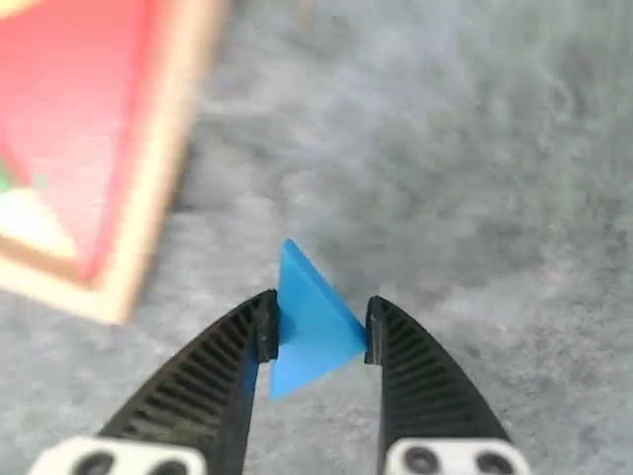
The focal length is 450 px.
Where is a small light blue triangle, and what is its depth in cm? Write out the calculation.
Location: (308, 332)
Edges: (279, 319), (361, 324)
Size in pixels = √((361 - 279)² + (324 - 319)²) = 82 px
Real size ≈ 2.2 cm
Distance from the camera = focal length · real size / size in pixels = 450 · 2.2 / 82 = 12.1 cm
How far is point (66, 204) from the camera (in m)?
0.127
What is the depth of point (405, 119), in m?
0.124
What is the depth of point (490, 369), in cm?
16.0
